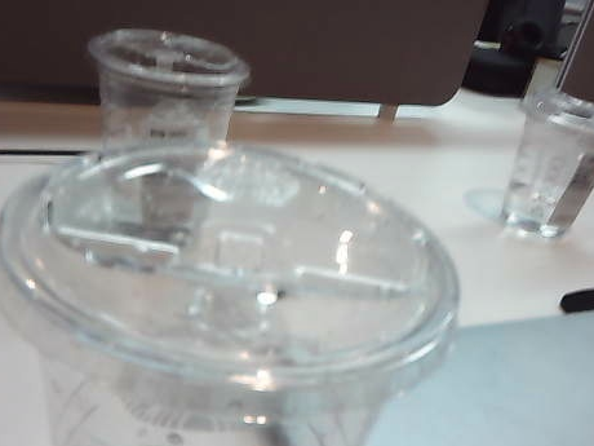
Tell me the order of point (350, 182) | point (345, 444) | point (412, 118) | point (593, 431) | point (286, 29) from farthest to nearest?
point (412, 118), point (286, 29), point (350, 182), point (593, 431), point (345, 444)

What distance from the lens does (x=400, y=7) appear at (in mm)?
712

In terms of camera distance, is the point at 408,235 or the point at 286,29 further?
the point at 286,29

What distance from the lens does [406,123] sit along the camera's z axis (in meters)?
0.82

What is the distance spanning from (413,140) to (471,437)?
53.6 cm

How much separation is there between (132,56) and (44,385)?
0.19 metres

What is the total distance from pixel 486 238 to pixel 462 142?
296 mm

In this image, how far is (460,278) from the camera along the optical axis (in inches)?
17.55

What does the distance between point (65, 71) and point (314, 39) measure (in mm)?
276

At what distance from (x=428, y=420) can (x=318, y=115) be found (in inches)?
22.07

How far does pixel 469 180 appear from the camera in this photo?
65.7 cm

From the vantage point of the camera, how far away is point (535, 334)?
349mm

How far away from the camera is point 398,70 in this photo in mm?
758

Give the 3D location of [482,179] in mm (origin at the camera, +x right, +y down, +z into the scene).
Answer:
(209, -49, 666)

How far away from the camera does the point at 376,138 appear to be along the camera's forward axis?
0.73m

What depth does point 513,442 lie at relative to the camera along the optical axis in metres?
0.27

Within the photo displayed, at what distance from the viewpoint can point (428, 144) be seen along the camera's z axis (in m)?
0.76

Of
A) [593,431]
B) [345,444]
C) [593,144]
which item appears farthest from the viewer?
[593,144]

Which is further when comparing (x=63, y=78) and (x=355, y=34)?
(x=355, y=34)

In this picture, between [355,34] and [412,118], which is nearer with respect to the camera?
[355,34]

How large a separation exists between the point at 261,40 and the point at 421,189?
24.4cm

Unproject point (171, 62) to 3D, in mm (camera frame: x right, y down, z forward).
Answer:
(-74, -94, 346)

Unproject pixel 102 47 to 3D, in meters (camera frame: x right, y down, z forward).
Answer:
(-0.114, -0.103, 0.345)
